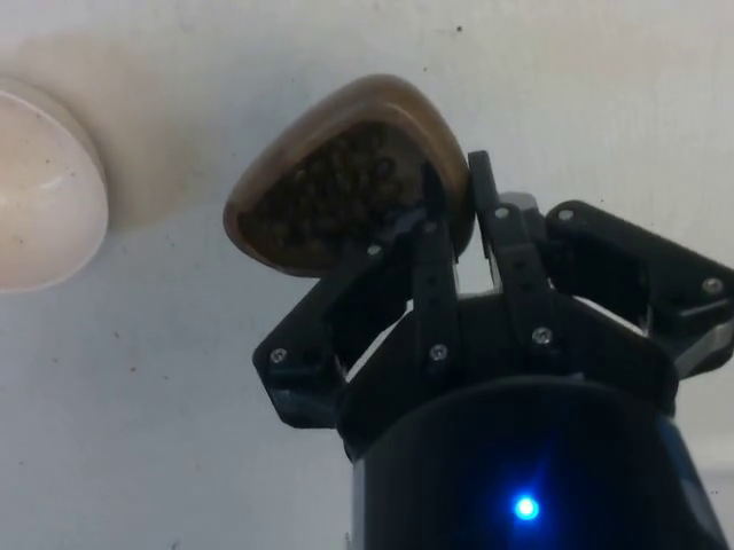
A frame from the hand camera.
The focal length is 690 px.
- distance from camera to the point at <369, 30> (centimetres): 37.4
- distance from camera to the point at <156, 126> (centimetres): 39.3
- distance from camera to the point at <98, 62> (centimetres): 36.9
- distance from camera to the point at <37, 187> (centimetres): 40.1
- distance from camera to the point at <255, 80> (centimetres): 38.4
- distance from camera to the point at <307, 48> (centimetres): 37.6
